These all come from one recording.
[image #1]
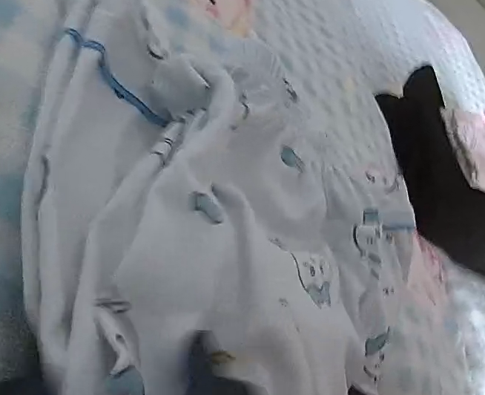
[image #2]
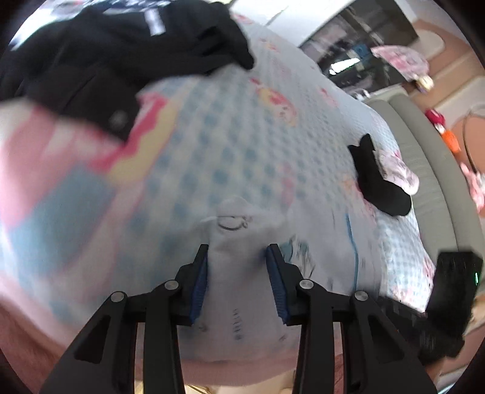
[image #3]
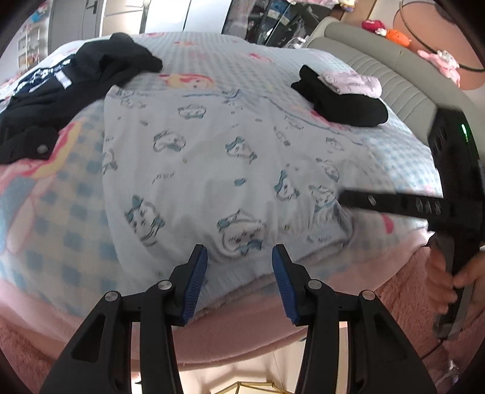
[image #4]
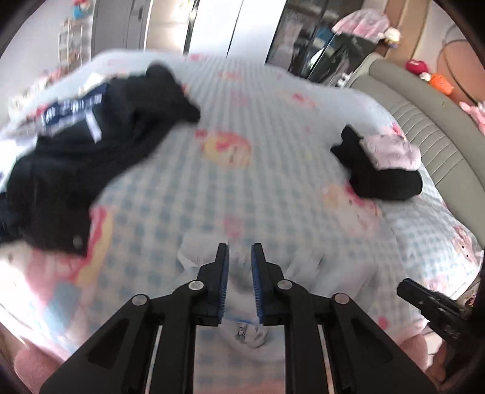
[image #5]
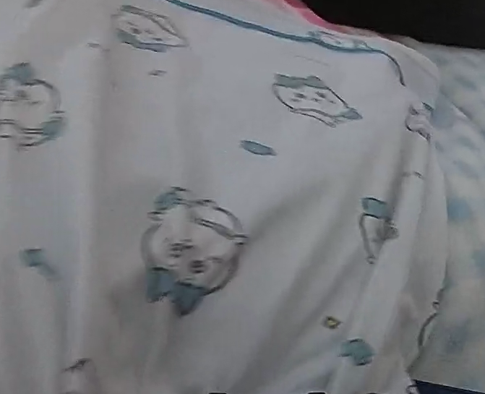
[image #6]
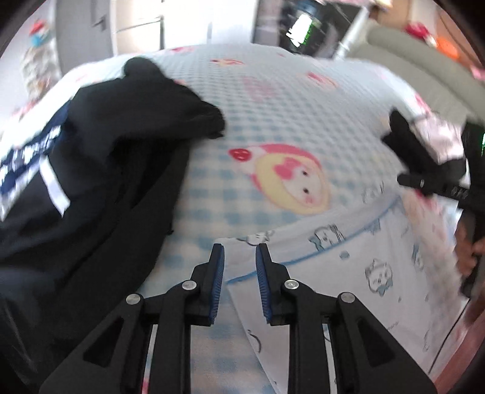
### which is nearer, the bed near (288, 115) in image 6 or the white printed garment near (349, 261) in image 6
the white printed garment

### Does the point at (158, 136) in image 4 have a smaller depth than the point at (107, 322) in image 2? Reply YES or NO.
NO

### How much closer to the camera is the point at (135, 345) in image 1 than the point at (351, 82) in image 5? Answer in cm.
13.5 cm

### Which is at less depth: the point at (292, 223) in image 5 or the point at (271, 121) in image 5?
the point at (292, 223) in image 5

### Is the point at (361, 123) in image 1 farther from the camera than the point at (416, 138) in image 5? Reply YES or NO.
YES

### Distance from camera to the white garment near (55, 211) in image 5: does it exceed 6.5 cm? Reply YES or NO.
YES

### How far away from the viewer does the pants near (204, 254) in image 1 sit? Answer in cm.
12.9 cm

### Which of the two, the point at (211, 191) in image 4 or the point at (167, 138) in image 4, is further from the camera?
the point at (167, 138) in image 4

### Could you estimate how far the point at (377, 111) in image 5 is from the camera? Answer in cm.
22.9 cm

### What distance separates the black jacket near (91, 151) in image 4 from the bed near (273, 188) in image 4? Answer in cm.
34.2 cm

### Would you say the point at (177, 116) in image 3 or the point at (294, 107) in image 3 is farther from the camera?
the point at (294, 107) in image 3

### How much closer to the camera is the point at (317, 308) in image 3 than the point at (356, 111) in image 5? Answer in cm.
15.9 cm

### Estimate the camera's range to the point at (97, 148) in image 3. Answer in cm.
15.1 cm

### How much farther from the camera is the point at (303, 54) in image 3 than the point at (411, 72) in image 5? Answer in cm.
49.4 cm

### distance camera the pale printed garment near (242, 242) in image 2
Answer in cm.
12.2 cm

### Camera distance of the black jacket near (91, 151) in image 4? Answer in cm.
25.0 cm

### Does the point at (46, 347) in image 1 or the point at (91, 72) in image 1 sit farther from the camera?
the point at (91, 72) in image 1

